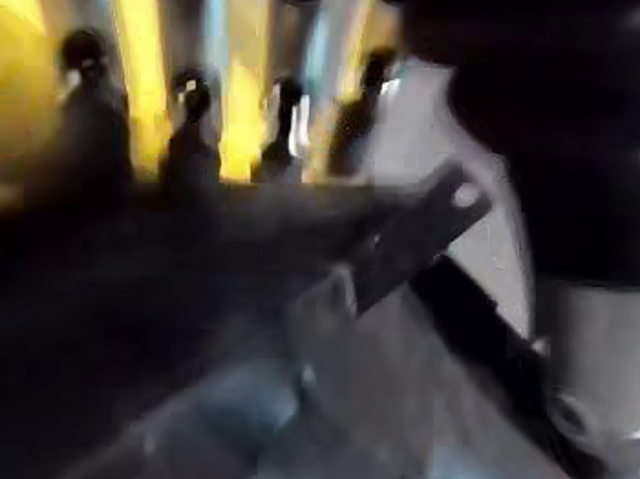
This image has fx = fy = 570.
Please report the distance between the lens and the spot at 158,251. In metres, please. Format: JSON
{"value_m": 0.091}

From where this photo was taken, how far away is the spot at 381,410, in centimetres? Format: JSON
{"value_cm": 8.6}

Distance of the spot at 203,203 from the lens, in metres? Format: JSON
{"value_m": 0.101}

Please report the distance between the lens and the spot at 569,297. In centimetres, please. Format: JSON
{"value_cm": 6.6}

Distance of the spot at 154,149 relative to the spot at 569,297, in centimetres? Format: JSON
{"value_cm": 7.6}

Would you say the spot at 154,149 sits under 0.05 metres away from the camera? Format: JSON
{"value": false}

